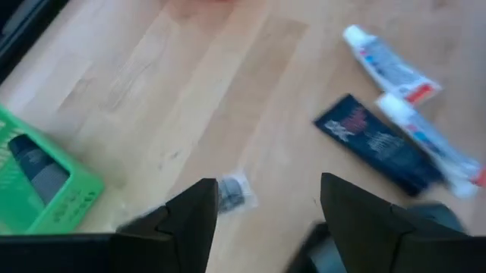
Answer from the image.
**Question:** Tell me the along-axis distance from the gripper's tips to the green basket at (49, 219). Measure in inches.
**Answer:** 2.9 in

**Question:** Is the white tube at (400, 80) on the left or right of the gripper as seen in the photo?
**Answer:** Right

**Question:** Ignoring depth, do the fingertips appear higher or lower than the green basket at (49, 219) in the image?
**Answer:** Higher

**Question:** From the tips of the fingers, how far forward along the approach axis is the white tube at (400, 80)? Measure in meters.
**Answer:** 0.123 m

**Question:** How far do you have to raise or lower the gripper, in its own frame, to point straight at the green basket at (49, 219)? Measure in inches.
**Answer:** Down: 3.2 in

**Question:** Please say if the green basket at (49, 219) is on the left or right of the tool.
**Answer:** Left

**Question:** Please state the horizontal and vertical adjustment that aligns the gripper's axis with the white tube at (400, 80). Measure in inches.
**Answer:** Right: 5.0 in, up: 1.2 in

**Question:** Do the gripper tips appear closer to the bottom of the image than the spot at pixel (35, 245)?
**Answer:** No

